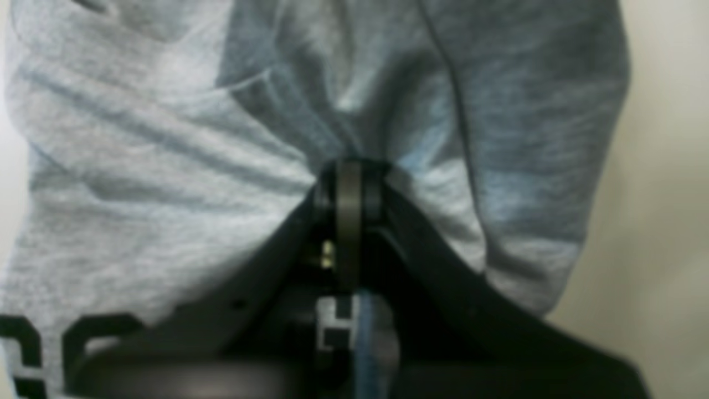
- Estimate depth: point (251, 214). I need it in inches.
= 4.5
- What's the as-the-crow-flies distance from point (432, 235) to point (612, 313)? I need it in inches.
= 3.6
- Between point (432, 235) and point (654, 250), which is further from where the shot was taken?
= point (654, 250)
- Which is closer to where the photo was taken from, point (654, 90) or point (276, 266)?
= point (276, 266)
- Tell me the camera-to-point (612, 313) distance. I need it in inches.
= 4.5
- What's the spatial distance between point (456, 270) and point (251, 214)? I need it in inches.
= 3.1
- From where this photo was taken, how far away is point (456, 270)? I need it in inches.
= 2.7
